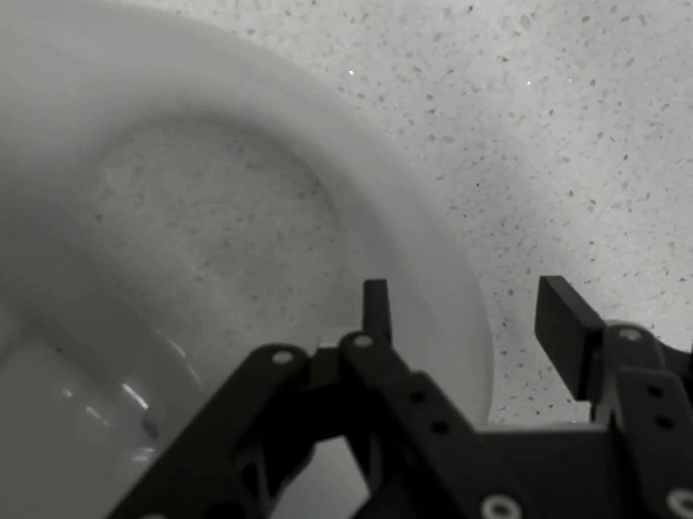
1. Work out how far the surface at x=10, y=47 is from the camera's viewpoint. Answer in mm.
190 mm
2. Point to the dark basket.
I can't tell, because I don't see any dark basket.
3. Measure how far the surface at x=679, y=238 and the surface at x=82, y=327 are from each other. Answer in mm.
268 mm
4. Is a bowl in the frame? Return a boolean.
true
